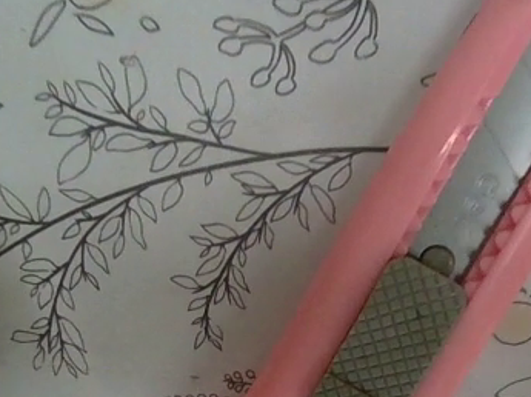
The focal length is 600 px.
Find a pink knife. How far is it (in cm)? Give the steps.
Location: (430, 302)
Opposite edges: (343, 226), (496, 326)
Apparent span = √((496 − 343)² + (326 − 226)²) = 183 px
Real span ≈ 2.8 cm
Distance from the camera = focal length × real span ÷ apparent span = 600 × 2.8 ÷ 183 = 9.2 cm
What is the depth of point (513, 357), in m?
0.104
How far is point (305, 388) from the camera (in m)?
0.096
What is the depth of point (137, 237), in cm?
10.5
